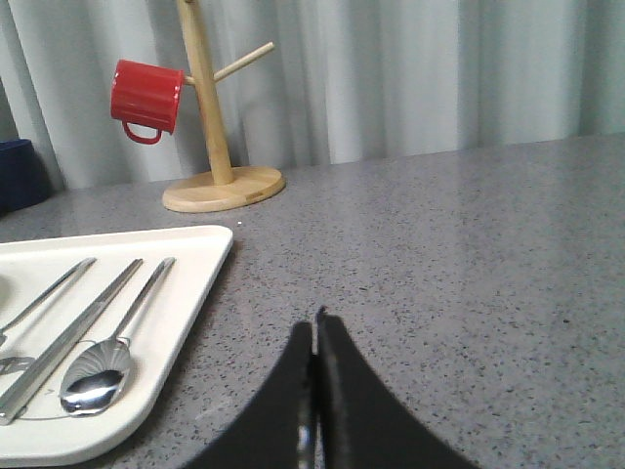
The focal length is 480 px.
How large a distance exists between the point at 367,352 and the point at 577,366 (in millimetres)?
106

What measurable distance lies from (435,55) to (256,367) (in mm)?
493

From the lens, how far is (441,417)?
223 millimetres

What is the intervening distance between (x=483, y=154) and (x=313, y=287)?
37.5 centimetres

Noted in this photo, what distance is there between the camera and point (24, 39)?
0.628 meters

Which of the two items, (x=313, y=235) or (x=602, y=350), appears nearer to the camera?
(x=602, y=350)

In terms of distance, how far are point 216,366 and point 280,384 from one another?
0.207 meters

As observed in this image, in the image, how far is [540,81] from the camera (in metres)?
0.624

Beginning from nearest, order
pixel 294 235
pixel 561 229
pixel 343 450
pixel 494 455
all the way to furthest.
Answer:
pixel 343 450
pixel 494 455
pixel 561 229
pixel 294 235

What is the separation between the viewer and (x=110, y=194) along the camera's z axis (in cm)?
64.3

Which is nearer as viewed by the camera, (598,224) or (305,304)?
(305,304)

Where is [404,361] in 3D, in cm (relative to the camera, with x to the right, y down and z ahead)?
(5.2, 7.5, 26.3)

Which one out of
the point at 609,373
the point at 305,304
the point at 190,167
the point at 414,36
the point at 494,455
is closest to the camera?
the point at 494,455

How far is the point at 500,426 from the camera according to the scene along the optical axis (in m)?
0.215

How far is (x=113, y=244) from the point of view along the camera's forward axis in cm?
46.0

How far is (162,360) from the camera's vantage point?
0.877ft

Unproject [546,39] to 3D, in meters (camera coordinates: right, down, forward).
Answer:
(0.294, -0.228, 0.603)

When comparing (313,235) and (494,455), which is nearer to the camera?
(494,455)

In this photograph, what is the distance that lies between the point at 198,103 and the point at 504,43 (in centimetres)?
39.1

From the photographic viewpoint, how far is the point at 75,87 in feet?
2.157

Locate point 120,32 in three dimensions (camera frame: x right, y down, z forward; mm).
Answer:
(-241, -243, 619)

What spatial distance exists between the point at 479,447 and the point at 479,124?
53.6 centimetres

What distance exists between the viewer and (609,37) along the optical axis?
60.7 centimetres
